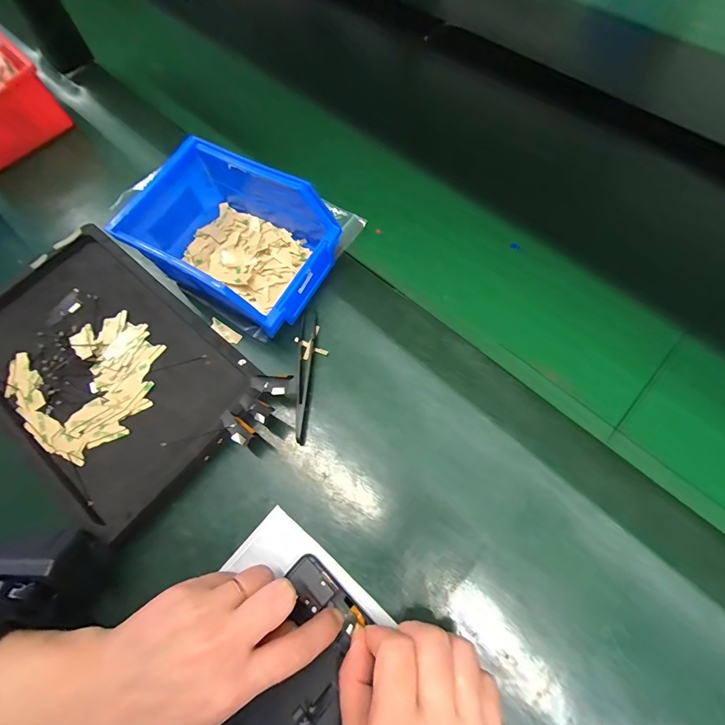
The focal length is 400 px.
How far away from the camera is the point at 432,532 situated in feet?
0.858

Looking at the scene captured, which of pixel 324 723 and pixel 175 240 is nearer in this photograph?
pixel 324 723

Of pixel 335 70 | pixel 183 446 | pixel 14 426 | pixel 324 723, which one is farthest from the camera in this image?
pixel 335 70

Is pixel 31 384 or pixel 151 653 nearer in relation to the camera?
pixel 151 653

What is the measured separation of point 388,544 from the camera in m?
0.262

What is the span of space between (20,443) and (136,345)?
4.30 inches

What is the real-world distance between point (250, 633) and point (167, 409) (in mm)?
170

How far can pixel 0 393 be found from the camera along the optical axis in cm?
32.0

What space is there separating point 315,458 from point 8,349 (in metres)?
0.286

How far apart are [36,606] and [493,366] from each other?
0.333 m

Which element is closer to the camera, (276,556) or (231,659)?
(231,659)

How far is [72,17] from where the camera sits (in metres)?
0.492

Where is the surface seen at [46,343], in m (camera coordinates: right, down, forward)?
(-0.273, -0.017, 0.341)

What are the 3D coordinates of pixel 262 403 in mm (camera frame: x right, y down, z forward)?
(-73, 30, 287)

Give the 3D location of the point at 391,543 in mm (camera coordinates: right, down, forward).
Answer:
(19, 120, 262)

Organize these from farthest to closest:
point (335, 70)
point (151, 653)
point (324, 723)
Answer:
point (335, 70)
point (324, 723)
point (151, 653)

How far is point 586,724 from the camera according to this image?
22.3 centimetres

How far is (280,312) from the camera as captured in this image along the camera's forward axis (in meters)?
0.295

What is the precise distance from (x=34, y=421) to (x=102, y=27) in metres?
0.530

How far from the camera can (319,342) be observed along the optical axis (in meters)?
0.326

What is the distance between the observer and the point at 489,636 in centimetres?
24.2

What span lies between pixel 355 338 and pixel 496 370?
0.116m

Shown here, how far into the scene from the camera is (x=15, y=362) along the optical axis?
0.333 metres
